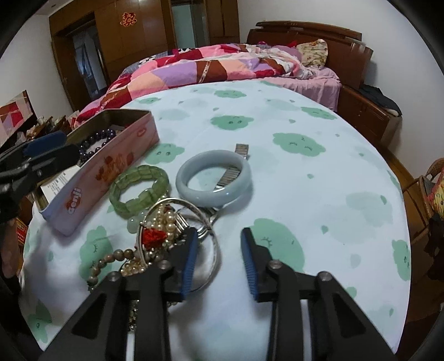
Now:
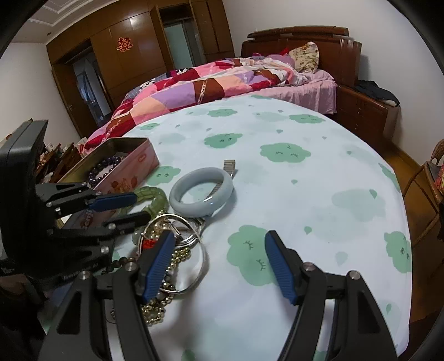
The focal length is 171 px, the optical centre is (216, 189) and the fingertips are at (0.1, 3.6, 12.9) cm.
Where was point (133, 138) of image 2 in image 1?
[133, 110]
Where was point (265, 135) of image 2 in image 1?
[277, 123]
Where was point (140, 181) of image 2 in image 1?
[137, 158]
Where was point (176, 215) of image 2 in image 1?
[185, 201]
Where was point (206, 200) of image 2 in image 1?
[221, 189]
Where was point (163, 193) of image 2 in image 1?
[166, 175]
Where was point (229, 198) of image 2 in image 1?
[247, 188]
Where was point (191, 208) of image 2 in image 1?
[204, 197]
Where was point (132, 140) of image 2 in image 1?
[131, 112]
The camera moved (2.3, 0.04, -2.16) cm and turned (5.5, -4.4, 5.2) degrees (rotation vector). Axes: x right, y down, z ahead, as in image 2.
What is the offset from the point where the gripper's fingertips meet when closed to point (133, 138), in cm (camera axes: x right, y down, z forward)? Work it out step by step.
In image 1: (133, 110)
Lens distortion: too large to triangulate
Depth ≈ 26.5 cm
Right of the camera ≈ -14.6 cm
Down from the camera ≈ -9.0 cm
Offset = (right, down, depth) − fingertips = (-14.6, -9.0, 26.5) − (0.1, 3.6, 12.9) = (-14.7, -12.6, 13.6) cm
Between the fingers? no
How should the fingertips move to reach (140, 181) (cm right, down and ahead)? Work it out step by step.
In image 1: (137, 158)
Lens distortion: too large to triangulate
Depth ≈ 24.1 cm
Right of the camera ≈ -11.5 cm
Down from the camera ≈ -1.3 cm
Offset = (right, down, depth) − fingertips = (-11.5, -1.3, 24.1) − (0.1, 3.6, 12.9) = (-11.6, -4.9, 11.2) cm
Between the fingers? no
